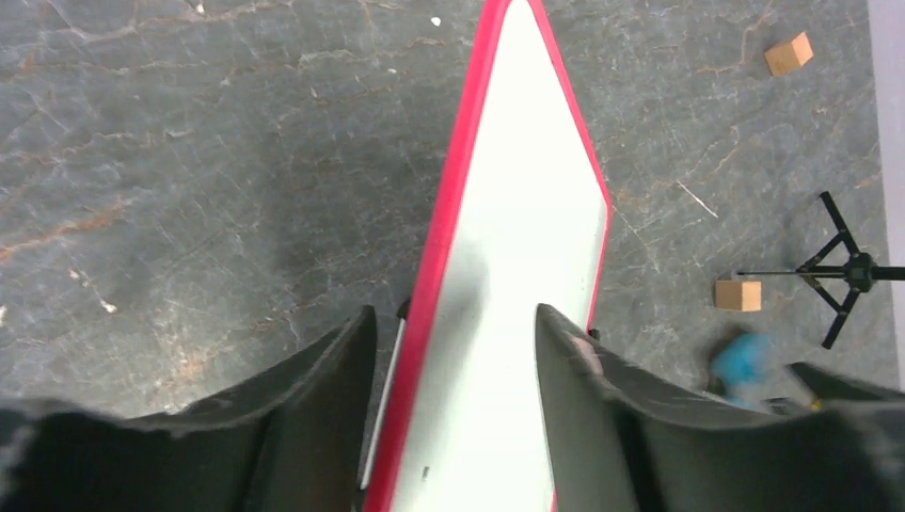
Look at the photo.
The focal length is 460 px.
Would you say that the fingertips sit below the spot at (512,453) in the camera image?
Nope.
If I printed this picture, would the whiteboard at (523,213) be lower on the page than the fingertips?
Nope.
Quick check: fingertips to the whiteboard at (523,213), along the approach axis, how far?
I'd say 46 mm.
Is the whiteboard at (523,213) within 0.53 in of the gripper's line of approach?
Nope.
